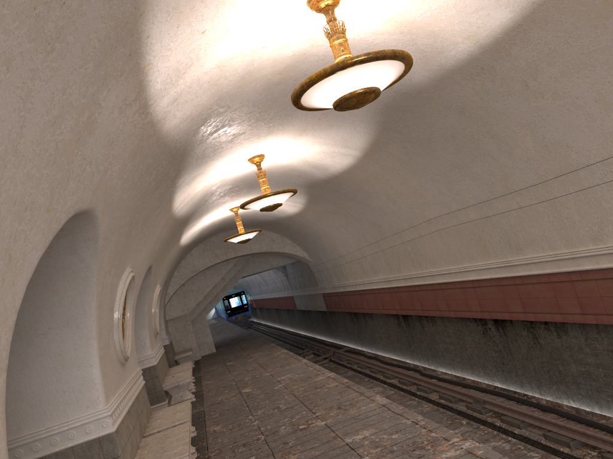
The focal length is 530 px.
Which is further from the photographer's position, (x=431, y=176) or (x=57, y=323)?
(x=431, y=176)

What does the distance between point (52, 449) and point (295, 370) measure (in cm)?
646

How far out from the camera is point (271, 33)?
4.56 metres

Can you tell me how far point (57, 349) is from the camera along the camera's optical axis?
16.9ft

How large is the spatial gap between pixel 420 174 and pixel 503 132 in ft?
7.42

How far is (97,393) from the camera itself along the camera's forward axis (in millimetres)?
5218

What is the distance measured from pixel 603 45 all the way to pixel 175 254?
11.3 metres

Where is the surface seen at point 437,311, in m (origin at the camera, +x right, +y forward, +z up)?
(2.62, 10.59, -1.63)

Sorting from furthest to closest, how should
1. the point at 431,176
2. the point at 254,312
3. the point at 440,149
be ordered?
the point at 254,312, the point at 431,176, the point at 440,149

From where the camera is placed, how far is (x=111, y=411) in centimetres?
525

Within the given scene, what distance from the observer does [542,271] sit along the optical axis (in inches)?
281

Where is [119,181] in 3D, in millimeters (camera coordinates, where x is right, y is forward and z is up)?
(-1596, 4529, 411)

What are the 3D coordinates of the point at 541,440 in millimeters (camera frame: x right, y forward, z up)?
(3026, 6836, -2725)

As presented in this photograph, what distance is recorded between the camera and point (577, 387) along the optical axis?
7274mm

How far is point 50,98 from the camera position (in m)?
2.50

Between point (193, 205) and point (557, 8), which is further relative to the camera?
point (193, 205)

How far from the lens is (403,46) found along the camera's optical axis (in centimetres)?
541

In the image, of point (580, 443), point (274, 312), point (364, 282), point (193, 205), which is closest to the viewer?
point (580, 443)

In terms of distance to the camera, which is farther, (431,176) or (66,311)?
(431,176)

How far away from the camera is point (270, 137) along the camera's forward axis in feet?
26.3

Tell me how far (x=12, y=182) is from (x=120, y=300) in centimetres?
425

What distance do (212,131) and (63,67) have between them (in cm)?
384

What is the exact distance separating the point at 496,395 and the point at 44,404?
698 centimetres
